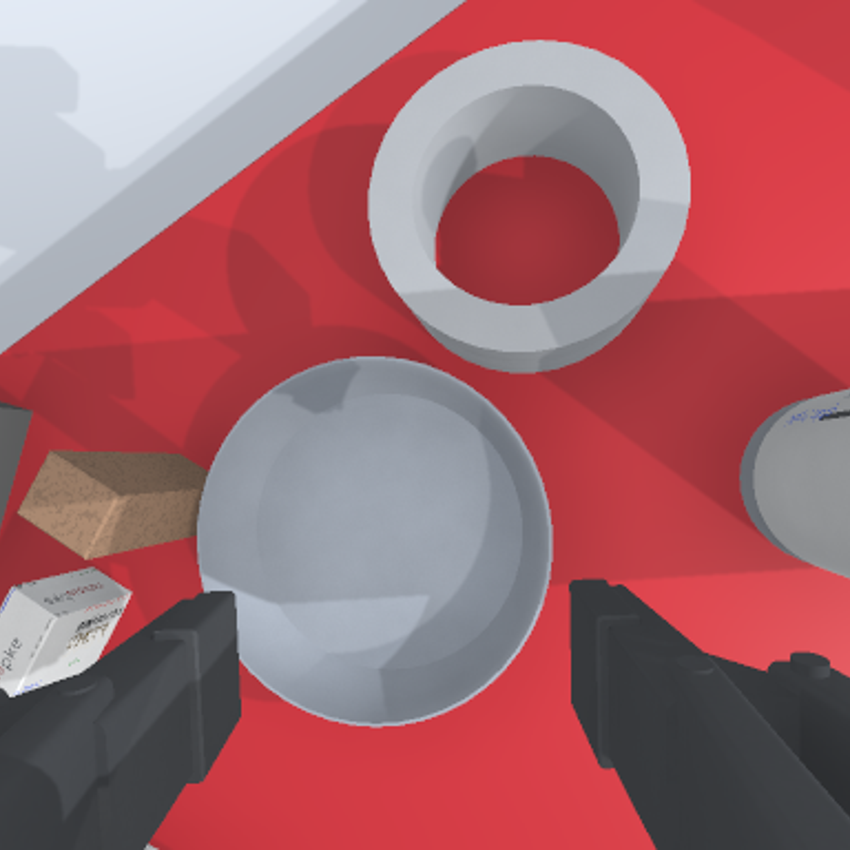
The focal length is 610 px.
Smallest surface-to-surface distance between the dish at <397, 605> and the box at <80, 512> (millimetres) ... 4
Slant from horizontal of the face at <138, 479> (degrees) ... 90
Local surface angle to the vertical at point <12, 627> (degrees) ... 90
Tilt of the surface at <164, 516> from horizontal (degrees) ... 90
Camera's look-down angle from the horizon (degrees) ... 79
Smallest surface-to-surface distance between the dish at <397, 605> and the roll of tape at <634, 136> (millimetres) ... 10
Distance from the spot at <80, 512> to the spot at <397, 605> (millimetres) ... 121
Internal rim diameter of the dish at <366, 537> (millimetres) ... 132
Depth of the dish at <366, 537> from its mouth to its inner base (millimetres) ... 28
